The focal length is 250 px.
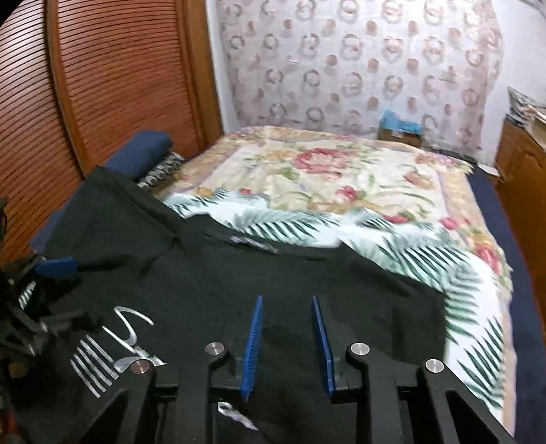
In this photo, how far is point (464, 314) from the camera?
184 millimetres

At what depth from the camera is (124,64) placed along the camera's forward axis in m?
0.73

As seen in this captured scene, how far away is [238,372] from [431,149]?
6.427 feet

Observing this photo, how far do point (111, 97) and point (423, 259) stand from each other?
1.07 meters

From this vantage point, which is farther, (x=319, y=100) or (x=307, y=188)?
(x=319, y=100)

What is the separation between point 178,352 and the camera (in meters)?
0.19

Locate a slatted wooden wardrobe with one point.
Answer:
[67,85]

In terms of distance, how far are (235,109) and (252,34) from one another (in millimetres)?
716

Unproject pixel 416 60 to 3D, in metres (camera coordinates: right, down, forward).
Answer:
(1.006, -1.191, 1.322)

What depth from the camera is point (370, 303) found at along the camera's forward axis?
214 mm

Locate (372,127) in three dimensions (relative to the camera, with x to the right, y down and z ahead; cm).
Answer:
(76.6, -75.1, 176.9)

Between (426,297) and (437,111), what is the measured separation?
187.5 cm

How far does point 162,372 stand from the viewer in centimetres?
6.5

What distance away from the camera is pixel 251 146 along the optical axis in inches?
47.46

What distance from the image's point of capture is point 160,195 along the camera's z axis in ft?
1.18

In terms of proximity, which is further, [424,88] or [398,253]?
[424,88]

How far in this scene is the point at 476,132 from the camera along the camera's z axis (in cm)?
137.4
